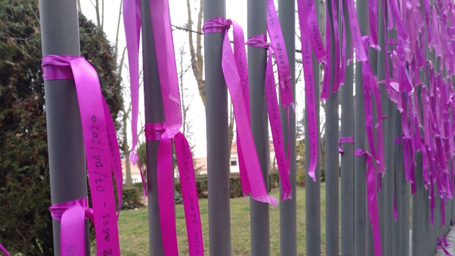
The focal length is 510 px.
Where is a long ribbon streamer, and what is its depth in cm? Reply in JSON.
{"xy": [241, 107], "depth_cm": 101.8}
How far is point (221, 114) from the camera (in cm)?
107.8
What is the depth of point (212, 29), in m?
1.060
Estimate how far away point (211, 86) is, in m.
1.077
